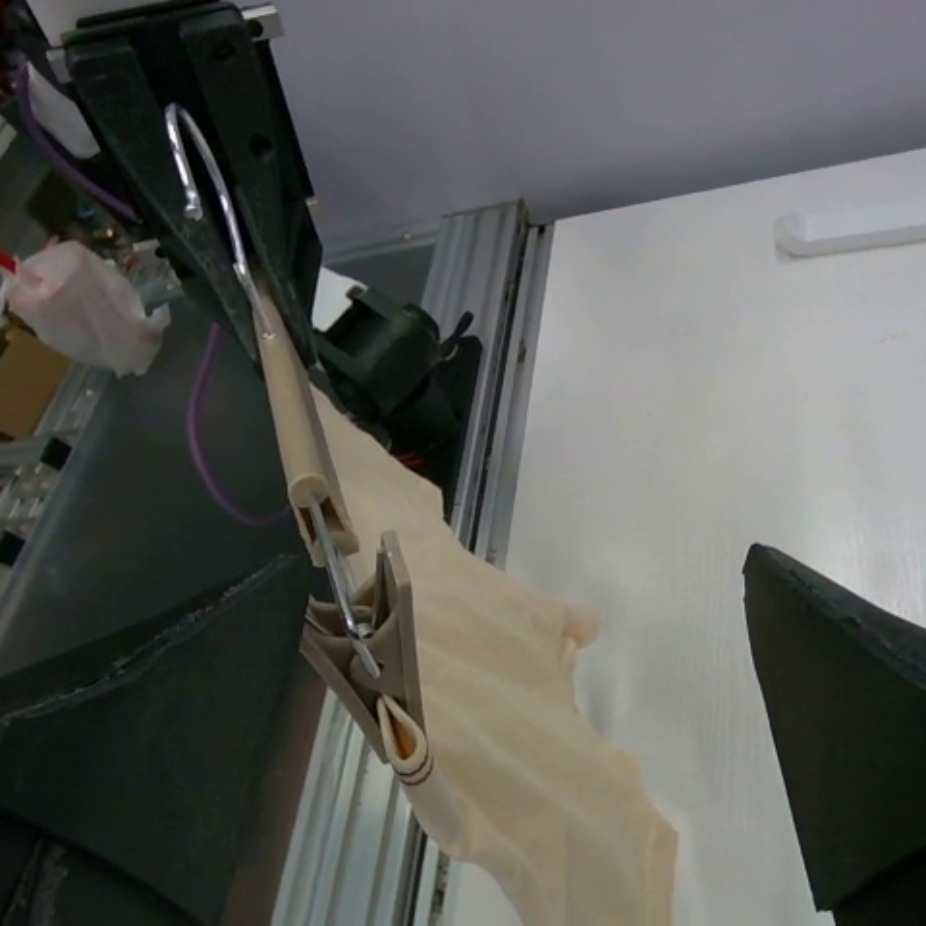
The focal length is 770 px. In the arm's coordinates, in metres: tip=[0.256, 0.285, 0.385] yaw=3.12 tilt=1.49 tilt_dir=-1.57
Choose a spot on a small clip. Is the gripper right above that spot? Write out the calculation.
Small clip: at (384, 599)
Going straight down, the gripper lands at: (719, 848)
Offset right in the image ≈ -0.036 m
Offset up in the image ≈ 0.003 m
Image right, in the arm's axes = (cos(yaw), sin(yaw)) = (cos(3.12), sin(3.12)) = (-1.000, 0.022)
Image up, in the arm's axes = (-sin(yaw), cos(yaw)) = (-0.022, -1.000)
Move = offset right × image right + offset up × image up = -0.036 × (-1.000, 0.022) + 0.003 × (-0.022, -1.000) = (0.036, -0.004) m
Target = tip + move = (0.256, 0.285) + (0.036, -0.004) = (0.292, 0.281) m
Length of the move = √(0.036² + (-0.004)²) = 0.036 m
Lined up (within 0.02 m)? 0.036 ≥ 0.02, so no
